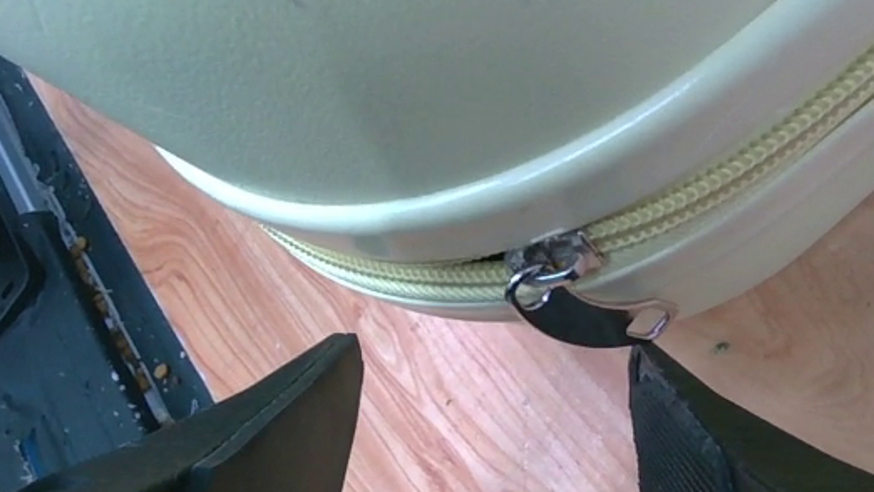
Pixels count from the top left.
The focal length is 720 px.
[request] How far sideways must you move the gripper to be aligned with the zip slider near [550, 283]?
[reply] right 0.012 m
